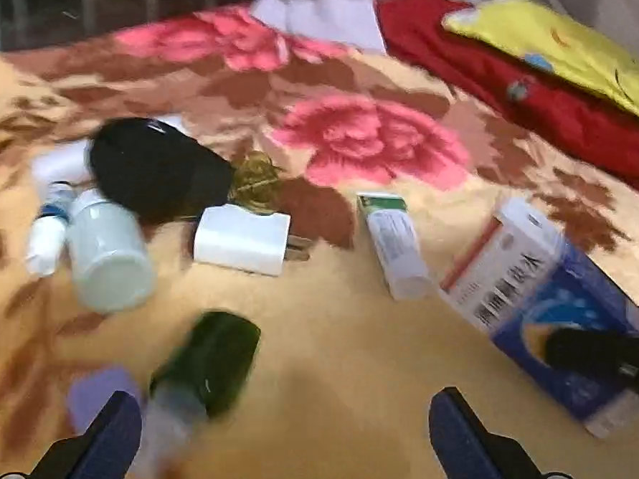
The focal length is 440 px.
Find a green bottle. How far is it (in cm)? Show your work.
Location: (202, 380)
Endpoints: (158, 369), (216, 416)
Size in the image = sqrt((216 - 158)^2 + (416 - 369)^2) = 75 px
Actual size: about 3.0 cm
Depth = focal length * actual size / size in the image = 440 * 3.0 / 75 = 17.6 cm
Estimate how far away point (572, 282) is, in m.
0.15
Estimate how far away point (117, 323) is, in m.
0.21
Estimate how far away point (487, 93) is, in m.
0.52
